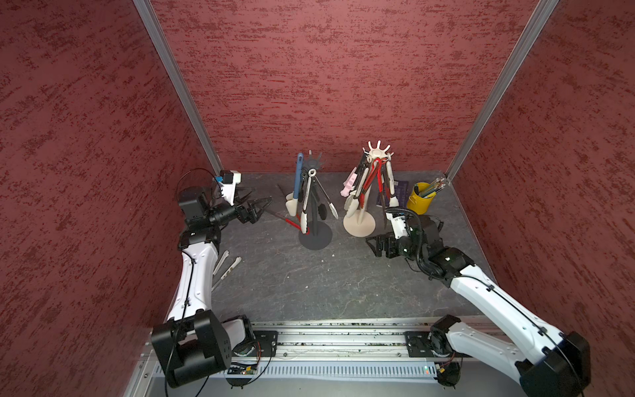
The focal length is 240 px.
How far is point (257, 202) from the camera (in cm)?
66.5
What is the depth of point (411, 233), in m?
0.61
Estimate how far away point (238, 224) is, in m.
1.04
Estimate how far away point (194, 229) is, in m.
0.60
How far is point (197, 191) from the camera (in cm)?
59.5
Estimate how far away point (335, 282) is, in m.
0.89
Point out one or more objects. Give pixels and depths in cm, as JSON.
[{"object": "small red silicone tongs", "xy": [378, 161], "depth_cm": 70.5}, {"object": "red looped long steel tongs", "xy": [382, 161], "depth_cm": 72.2}, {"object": "scalloped steel serving tongs", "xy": [352, 201], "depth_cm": 82.2}, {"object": "pink handled tweezers tongs", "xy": [348, 185], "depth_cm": 80.0}, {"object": "purple book", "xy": [402, 189], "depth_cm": 116.0}, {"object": "cream utensil rack stand", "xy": [359, 224], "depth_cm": 103.8}]
